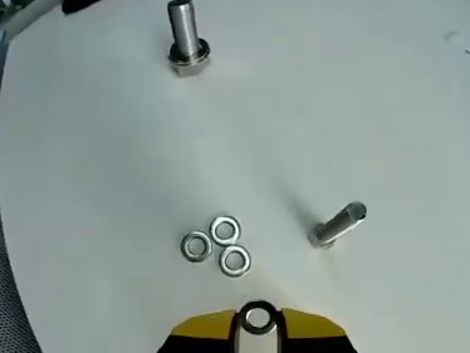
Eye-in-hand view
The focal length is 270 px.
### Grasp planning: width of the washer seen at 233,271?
20 mm

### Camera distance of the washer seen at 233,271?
161 mm

